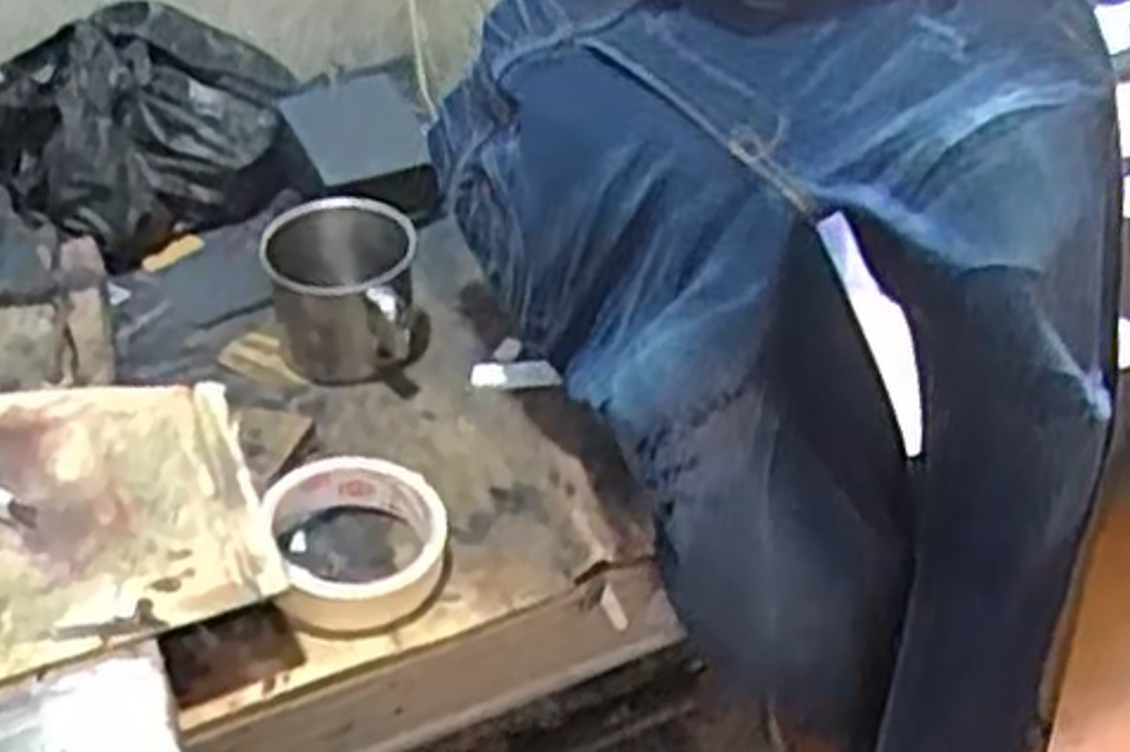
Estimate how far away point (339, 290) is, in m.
0.831
